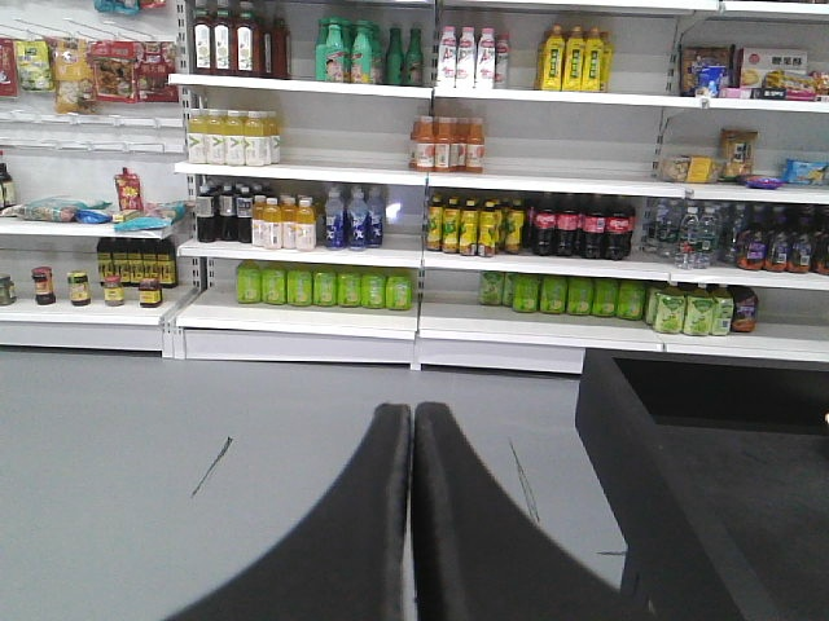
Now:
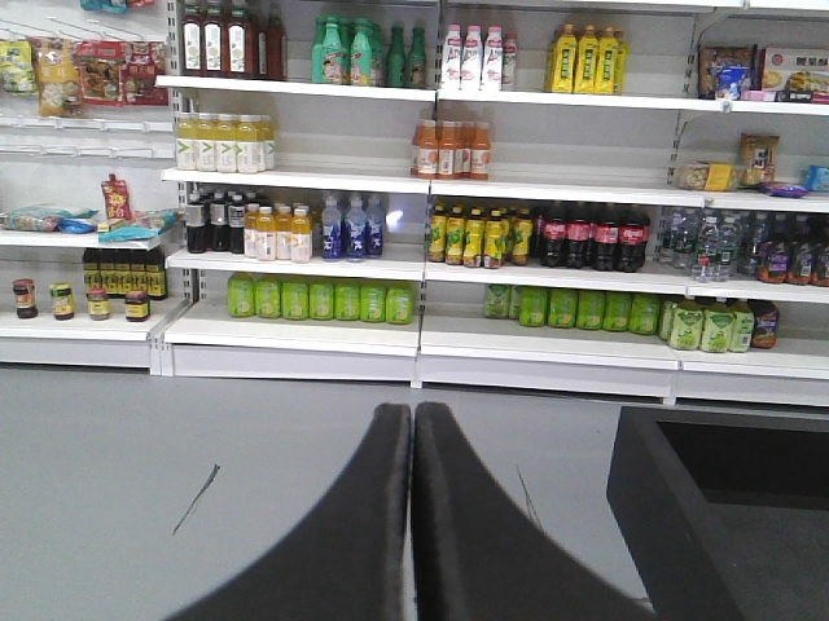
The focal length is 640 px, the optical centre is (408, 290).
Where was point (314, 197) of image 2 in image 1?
[317, 189]
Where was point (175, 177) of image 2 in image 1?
[186, 170]
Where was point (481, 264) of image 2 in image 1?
[475, 253]
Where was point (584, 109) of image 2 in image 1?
[573, 106]
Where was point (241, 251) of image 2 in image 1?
[249, 240]
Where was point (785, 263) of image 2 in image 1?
[762, 251]
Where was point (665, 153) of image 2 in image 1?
[649, 147]
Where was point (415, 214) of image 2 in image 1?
[413, 205]
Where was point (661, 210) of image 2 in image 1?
[646, 201]
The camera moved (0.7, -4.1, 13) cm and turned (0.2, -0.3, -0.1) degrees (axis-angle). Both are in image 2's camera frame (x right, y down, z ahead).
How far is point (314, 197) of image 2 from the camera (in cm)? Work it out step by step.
In image 1: (317, 189)
Lens distortion: small
Without the rotation = (317, 189) rotated by (-0.2, 0.3, 0.1) degrees = (321, 191)
Shift in x = 321 - 314 = 7 px, too small to triangulate
Depth by eye: about 241.0 cm
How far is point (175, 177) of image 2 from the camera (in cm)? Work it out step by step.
In image 1: (186, 170)
Lens distortion: small
Without the rotation = (186, 170) rotated by (-0.2, 0.3, 0.1) degrees = (190, 172)
Shift in x = 190 - 175 = 15 px
Pixels from centre = 190 - 408 = -218 px
Depth = (focal length * move right - pixels from centre * move ahead) / shift = (640 * 0.7 - (-218) * 13) / 15 = (448 - (-2834)) / 15 = 3282 / 15 = 218.8 cm
